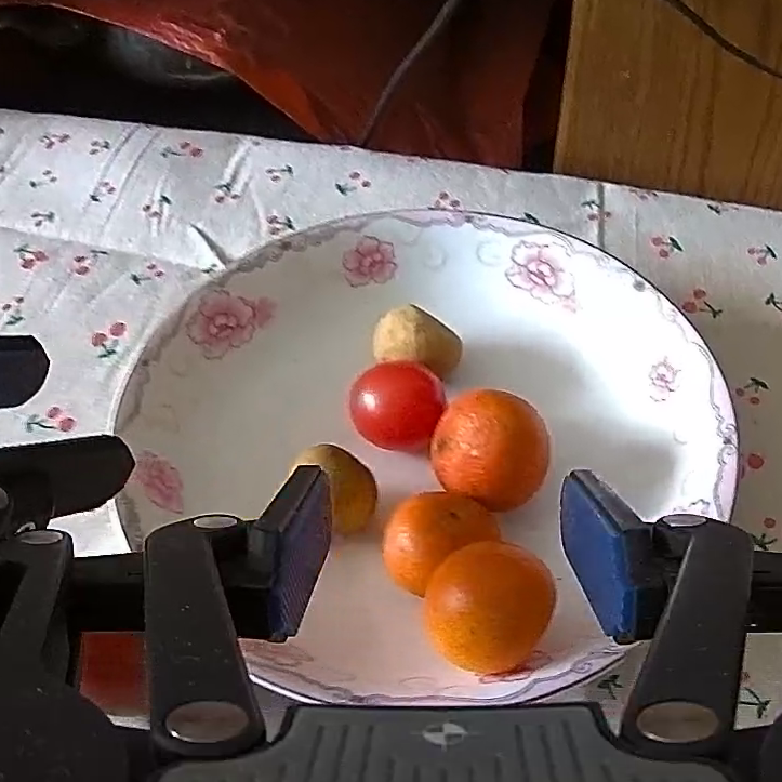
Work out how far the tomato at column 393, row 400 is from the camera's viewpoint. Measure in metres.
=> Approximately 0.235 metres
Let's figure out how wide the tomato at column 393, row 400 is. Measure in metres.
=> Approximately 0.029 metres
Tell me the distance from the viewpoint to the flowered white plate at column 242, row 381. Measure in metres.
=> Approximately 0.261 metres
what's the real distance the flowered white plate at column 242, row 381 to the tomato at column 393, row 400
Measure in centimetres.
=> Approximately 5.8 centimetres
